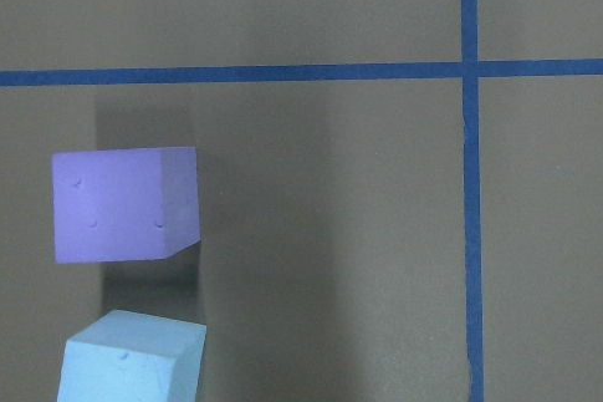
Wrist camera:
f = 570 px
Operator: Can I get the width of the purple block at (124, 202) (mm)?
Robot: 80 millimeters.
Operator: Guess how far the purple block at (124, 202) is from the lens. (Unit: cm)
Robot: 31.1 centimeters.
